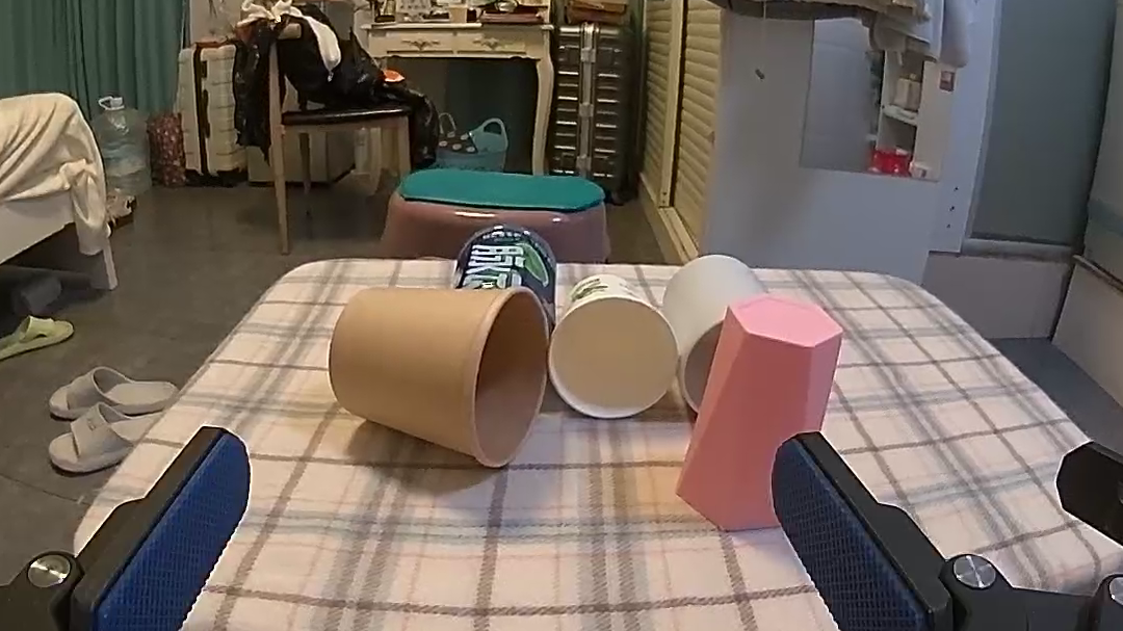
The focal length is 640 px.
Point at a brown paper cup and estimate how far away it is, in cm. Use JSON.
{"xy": [442, 365], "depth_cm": 27.8}
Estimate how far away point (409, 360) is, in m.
0.29
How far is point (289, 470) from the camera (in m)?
0.29
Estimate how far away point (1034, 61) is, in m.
1.19
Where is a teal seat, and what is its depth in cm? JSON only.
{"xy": [425, 186], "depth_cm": 96.7}
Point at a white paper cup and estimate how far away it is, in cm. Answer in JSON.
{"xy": [610, 341], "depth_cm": 34.0}
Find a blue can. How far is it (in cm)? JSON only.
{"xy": [500, 257], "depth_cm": 39.7}
